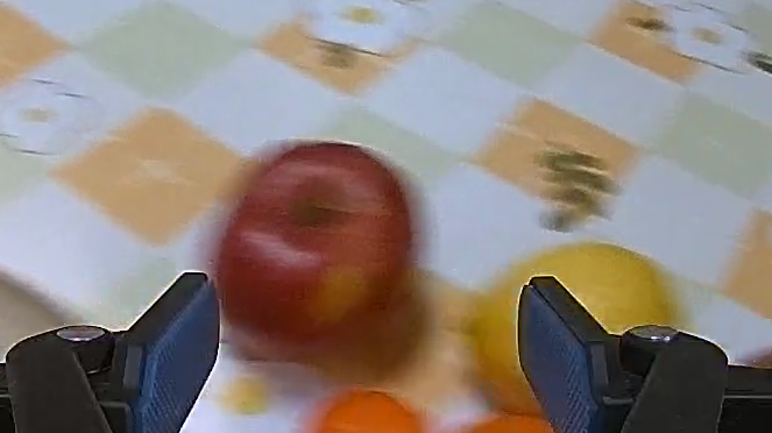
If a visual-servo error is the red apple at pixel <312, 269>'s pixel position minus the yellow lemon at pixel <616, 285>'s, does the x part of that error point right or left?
Left.
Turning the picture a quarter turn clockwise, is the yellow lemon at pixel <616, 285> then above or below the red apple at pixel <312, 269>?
Below.
